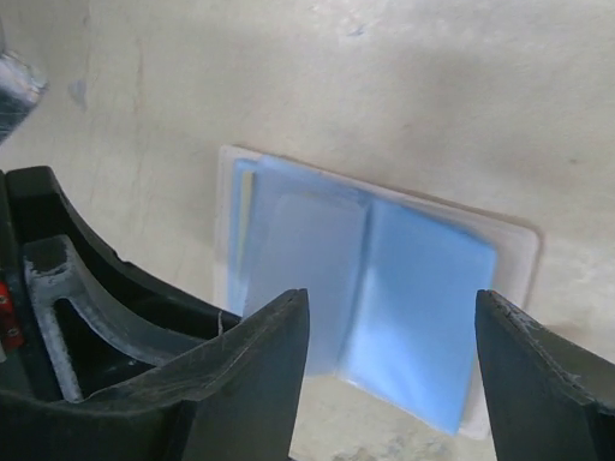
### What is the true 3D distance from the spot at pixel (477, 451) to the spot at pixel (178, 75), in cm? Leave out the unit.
24

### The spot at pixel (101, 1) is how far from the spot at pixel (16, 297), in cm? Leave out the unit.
21

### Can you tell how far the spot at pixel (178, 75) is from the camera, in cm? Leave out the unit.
28

